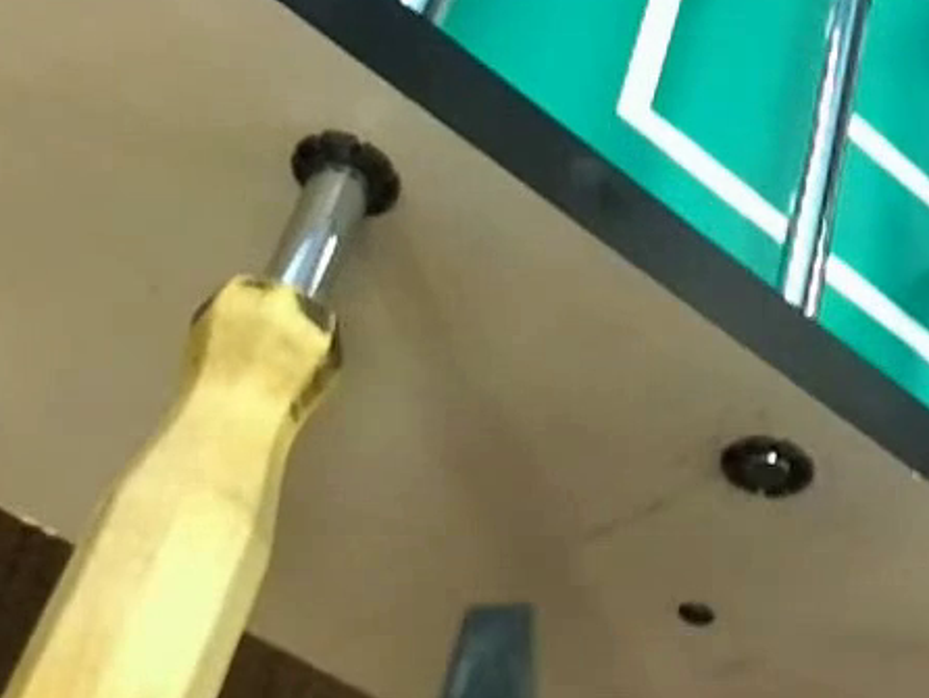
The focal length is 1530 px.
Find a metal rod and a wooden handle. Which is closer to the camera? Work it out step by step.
Metal rod: pixel (844, 34), depth ≈ 55.6 cm
Wooden handle: pixel (113, 690), depth ≈ 28.9 cm
Compare the depths: 28.9 < 55.6
Closer: wooden handle
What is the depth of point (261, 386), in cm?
33.6
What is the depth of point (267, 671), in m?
1.20
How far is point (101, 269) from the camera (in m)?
0.43
